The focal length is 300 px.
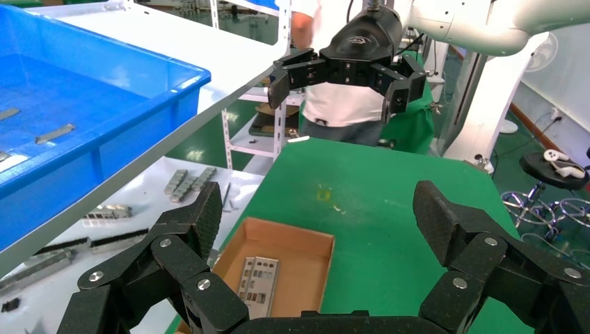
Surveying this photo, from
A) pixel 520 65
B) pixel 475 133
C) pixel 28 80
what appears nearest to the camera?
pixel 28 80

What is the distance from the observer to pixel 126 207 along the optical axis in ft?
2.67

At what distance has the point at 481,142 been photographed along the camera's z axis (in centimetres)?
179.6

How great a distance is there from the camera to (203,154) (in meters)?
2.16

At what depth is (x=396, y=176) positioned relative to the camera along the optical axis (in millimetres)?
824

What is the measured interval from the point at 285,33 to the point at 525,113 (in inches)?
126.50

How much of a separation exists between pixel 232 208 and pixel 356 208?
0.35 m

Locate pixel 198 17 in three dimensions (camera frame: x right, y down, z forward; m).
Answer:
(-1.468, -2.317, 4.551)

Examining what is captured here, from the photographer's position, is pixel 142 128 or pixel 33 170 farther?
pixel 142 128

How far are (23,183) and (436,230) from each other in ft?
0.90

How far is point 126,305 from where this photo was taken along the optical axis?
9.6 centimetres

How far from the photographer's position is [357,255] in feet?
1.95

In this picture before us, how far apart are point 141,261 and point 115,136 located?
0.23m

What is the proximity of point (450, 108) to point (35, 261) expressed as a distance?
6.702 feet

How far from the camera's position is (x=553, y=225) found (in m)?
1.81

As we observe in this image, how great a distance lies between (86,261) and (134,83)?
1.547 ft

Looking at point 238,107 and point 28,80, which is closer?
point 28,80

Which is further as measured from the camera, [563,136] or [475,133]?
[563,136]

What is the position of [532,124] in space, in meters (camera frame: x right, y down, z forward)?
(2.237, -0.440, 2.832)

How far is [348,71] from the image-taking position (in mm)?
316

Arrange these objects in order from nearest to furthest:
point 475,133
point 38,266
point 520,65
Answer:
point 38,266 < point 520,65 < point 475,133

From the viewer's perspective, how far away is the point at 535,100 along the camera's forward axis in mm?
2836

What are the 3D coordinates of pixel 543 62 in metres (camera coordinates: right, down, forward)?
(2.159, -0.940, 2.611)
